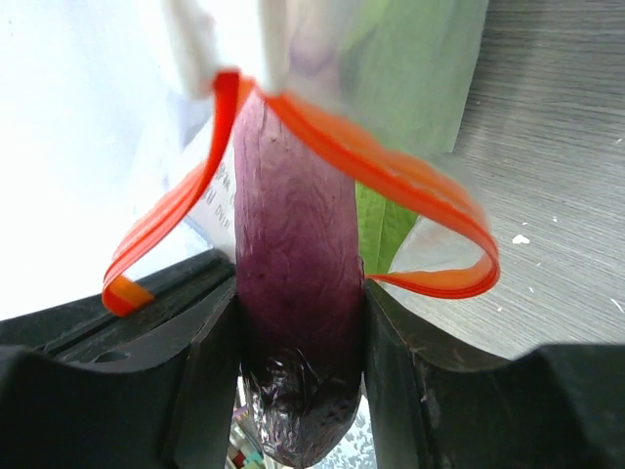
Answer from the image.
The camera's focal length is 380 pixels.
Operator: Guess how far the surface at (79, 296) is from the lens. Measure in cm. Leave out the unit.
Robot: 74.3
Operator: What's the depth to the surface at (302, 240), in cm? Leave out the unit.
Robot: 11.0
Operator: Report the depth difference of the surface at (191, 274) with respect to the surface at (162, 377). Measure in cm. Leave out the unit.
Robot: 8.1
